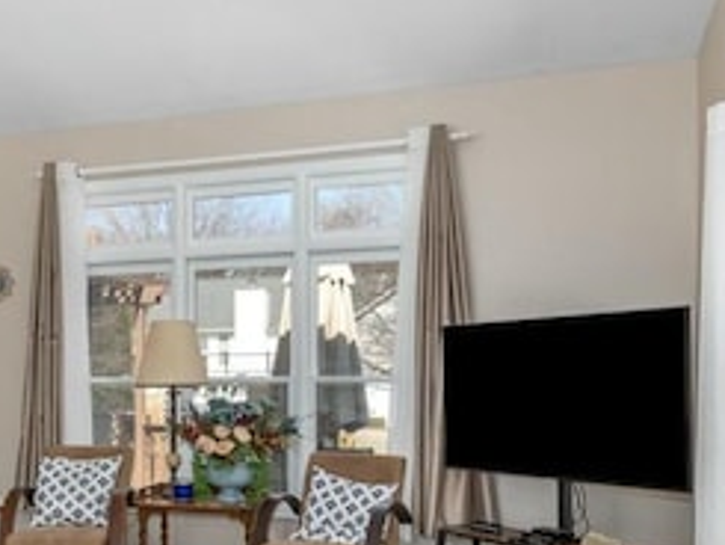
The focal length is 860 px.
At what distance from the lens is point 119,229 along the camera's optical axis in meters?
5.46

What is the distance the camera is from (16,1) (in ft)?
14.2

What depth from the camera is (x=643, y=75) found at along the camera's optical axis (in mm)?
4865

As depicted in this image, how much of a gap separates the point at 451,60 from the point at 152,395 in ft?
8.61

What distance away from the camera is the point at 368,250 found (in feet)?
16.9

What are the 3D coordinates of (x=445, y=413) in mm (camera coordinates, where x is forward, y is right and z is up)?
(4539, 395, -739)

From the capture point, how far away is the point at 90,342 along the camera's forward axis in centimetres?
534

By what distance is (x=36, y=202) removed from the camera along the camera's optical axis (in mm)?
5357

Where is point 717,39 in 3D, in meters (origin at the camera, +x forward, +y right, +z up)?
(4.35, 1.53, 1.01)

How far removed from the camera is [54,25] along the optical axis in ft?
14.8

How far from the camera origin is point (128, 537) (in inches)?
201

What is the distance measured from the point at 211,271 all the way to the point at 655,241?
2458mm

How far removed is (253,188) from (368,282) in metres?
0.92

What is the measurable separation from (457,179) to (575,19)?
0.95 metres

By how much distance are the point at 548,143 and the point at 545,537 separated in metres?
2.07

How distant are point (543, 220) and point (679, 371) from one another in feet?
4.57

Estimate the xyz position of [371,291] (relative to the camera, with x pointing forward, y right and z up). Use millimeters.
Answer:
(5148, 17, -129)

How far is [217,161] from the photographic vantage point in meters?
5.17
